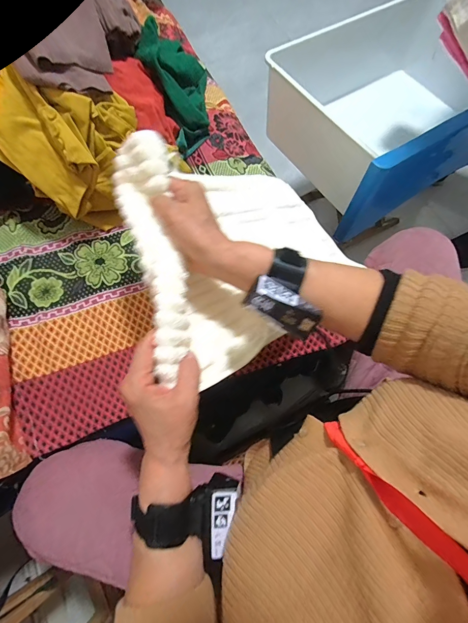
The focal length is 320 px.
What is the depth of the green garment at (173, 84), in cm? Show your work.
Edges: (148, 16), (206, 139)
True span ~ 24.5 cm
Span in the image = sqrt((206 - 148)**2 + (139 - 16)**2) = 136 px
Distance = focal length * true span / span in the image = 320 * 24.5 / 136 = 57.6 cm
